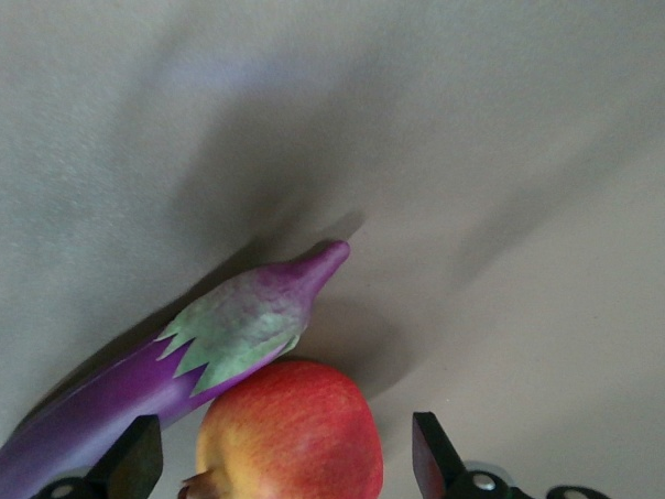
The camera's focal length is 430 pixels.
By how much, and which way, is the red-orange fruit seen at column 292, row 445 off to the side of the gripper? Measure in cm. Format: JSON Use signs: + is left. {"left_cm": -0.2}
